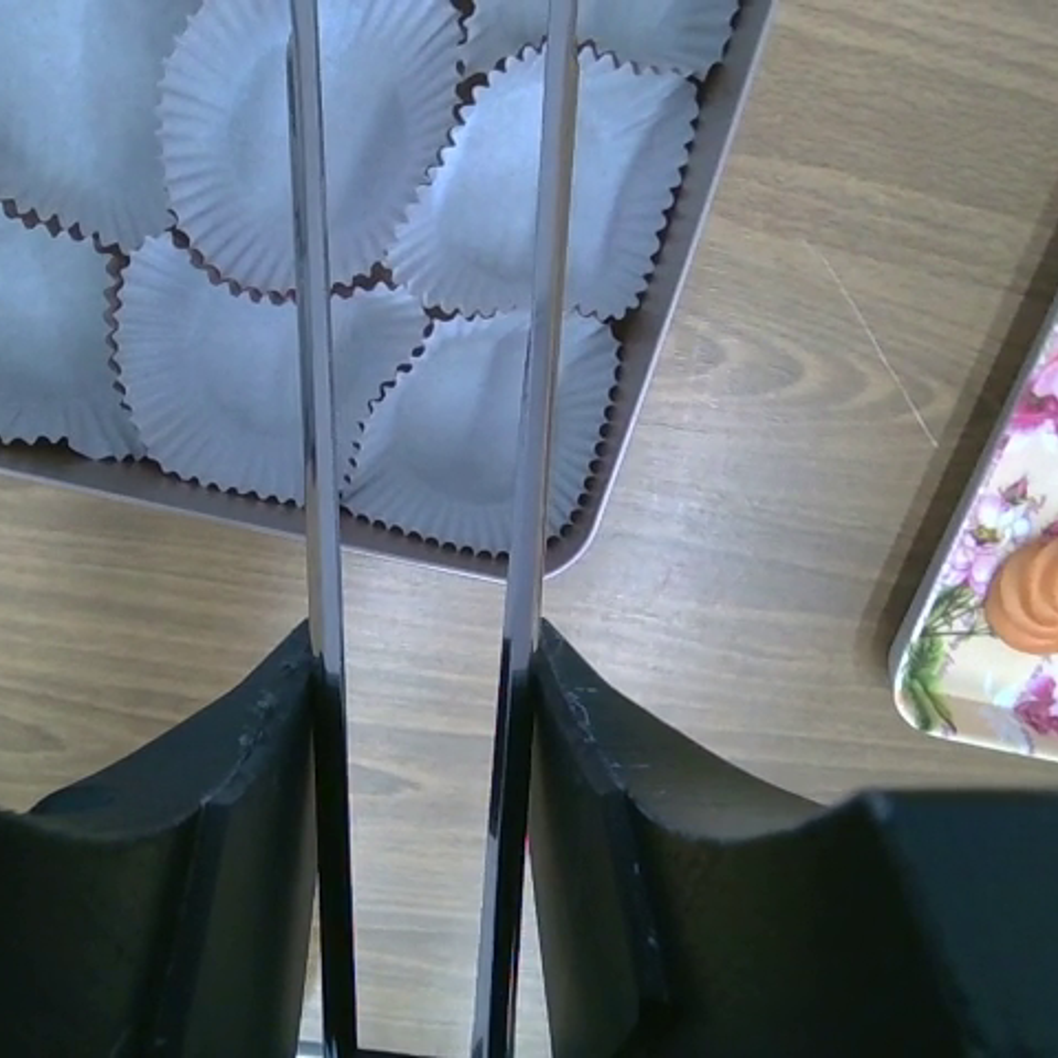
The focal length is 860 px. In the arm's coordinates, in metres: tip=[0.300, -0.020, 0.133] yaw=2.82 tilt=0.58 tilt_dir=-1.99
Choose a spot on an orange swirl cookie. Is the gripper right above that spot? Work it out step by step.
Orange swirl cookie: pixel (1052, 600)
Spot straight below the gripper: (407, 495)
Gap right in the picture ~ 0.211 m
Gap up in the picture ~ -0.046 m
Picture right, in the arm's axes = (cos(yaw), sin(yaw)) = (cos(2.82), sin(2.82)) = (-0.949, 0.316)
Picture up, in the arm's axes = (-sin(yaw), cos(yaw)) = (-0.316, -0.949)
Move = gap right * picture right + gap up * picture up = 0.211 * (-0.949, 0.316) + (-0.046) * (-0.316, -0.949) = (-0.186, 0.110) m
Goal = tip + move = (0.300, -0.020) + (-0.186, 0.110) = (0.114, 0.090) m
Length of the move = sqrt((-0.186)**2 + 0.110**2) = 0.216 m
Lined up (within 0.02 m)? 0.216 >= 0.02, so no
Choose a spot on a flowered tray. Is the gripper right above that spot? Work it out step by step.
Flowered tray: pixel (1056, 468)
Spot straight below the gripper: (407, 495)
Gap right in the picture ~ 0.213 m
Gap up in the picture ~ -0.004 m
Picture right, in the arm's axes = (cos(yaw), sin(yaw)) = (cos(2.82), sin(2.82)) = (-0.949, 0.316)
Picture up, in the arm's axes = (-sin(yaw), cos(yaw)) = (-0.316, -0.949)
Move = gap right * picture right + gap up * picture up = 0.213 * (-0.949, 0.316) + (-0.004) * (-0.316, -0.949) = (-0.201, 0.071) m
Goal = tip + move = (0.300, -0.020) + (-0.201, 0.071) = (0.099, 0.051) m
Length of the move = sqrt((-0.201)**2 + 0.071**2) = 0.213 m
Lined up (within 0.02 m)? 0.213 >= 0.02, so no
